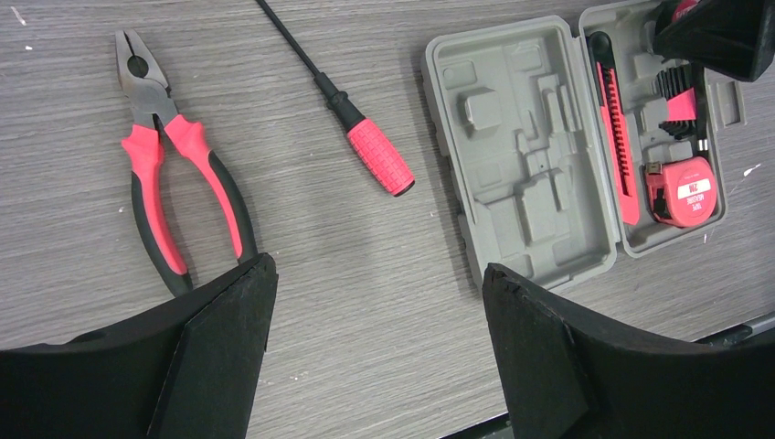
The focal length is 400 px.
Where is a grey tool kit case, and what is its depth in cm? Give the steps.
Pixel: (507, 73)
Endpoints: (570, 28), (614, 261)
Apparent size = sqrt((614 - 570)^2 + (261 - 28)^2) = 237 px
Physical size ≈ 18.5 cm
Distance from the camera = focal length * physical size / apparent size = 400 * 18.5 / 237 = 31.2 cm
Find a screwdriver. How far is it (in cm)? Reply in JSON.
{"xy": [375, 150], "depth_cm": 26.2}
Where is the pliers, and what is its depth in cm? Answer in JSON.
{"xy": [141, 75], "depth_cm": 23.0}
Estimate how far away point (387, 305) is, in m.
0.290
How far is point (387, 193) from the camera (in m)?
0.286
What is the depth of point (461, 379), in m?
0.310
